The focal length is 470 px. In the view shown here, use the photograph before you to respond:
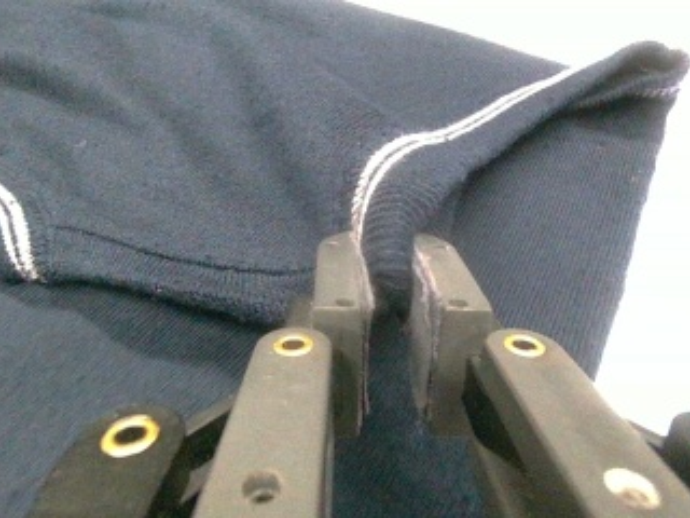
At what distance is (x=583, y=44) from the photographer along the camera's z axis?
275 mm

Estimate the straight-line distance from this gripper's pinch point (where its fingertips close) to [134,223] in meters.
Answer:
0.100

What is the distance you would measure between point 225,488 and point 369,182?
0.114 m

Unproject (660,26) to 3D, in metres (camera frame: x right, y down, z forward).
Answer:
(0.200, -0.147, 0.295)

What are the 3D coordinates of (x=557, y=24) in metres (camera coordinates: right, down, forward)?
(0.132, -0.146, 0.290)

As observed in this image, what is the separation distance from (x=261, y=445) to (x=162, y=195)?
0.141 m

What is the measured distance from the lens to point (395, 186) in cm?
14.4

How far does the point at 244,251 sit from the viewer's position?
153 millimetres

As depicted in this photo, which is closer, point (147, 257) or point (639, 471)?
point (639, 471)

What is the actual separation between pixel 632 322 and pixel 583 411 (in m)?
0.101

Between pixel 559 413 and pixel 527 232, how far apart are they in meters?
0.117

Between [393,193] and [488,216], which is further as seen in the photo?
[488,216]

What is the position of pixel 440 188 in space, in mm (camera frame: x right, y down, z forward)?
(30, -22, 145)

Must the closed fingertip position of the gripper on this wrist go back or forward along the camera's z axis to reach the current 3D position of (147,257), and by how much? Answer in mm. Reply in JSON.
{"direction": "forward", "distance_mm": 44}

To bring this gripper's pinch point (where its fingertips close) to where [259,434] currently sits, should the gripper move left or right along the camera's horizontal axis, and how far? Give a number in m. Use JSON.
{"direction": "left", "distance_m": 0.019}

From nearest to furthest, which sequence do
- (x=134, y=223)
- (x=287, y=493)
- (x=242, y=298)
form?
(x=287, y=493)
(x=242, y=298)
(x=134, y=223)

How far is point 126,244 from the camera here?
0.160m

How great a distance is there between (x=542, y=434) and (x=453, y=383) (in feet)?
0.090

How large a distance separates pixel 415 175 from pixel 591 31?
22.3 centimetres

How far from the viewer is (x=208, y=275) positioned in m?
0.148

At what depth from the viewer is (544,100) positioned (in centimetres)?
18.2

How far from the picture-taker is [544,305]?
13.6 cm

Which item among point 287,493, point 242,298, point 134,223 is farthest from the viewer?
point 134,223

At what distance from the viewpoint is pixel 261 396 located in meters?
0.061

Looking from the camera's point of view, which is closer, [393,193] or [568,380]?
[568,380]

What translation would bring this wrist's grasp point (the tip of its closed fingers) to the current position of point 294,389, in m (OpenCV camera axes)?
(-0.015, 0.011, -0.050)

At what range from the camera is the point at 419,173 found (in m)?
0.150
